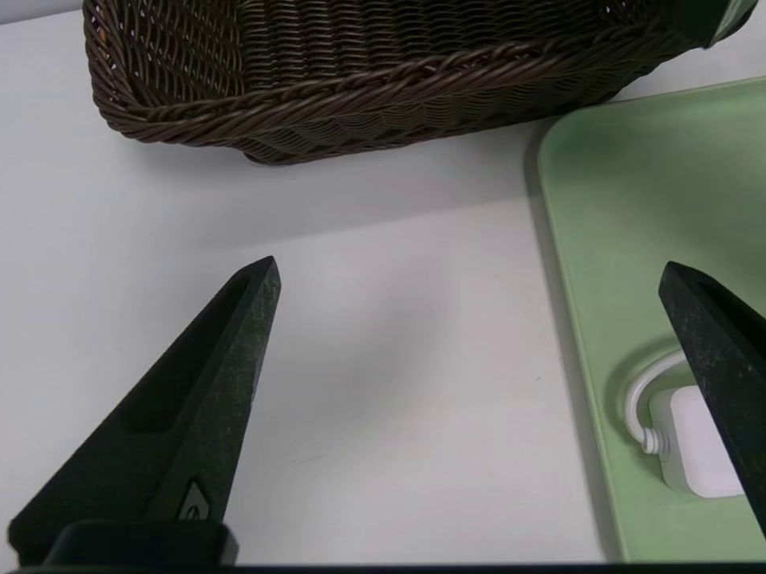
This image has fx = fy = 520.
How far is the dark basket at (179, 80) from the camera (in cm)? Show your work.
Real span ≈ 26.2 cm
Edges: (92, 82), (630, 82)
Apparent span = 630 − 92 = 538 px
Distance from the camera = focal length × real span / apparent span = 520 × 26.2 / 538 = 25.3 cm
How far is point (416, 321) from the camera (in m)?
0.29
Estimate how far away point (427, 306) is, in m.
0.29
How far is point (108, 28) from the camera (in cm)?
23.6
